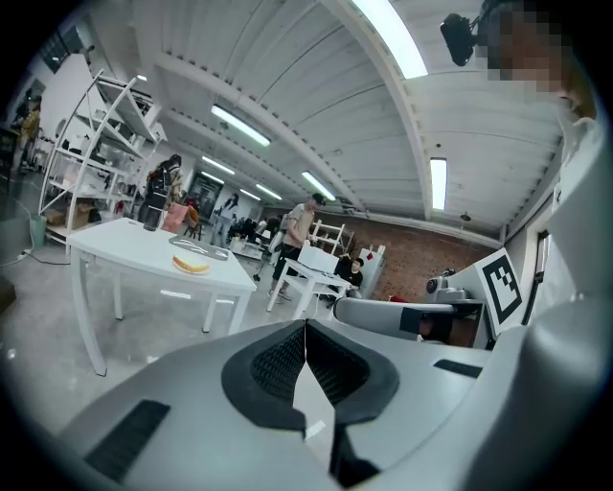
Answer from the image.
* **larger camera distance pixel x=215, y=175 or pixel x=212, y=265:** Pixel x=215, y=175
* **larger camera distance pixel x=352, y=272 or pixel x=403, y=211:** Pixel x=403, y=211
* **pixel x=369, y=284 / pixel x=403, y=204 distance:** 224 centimeters
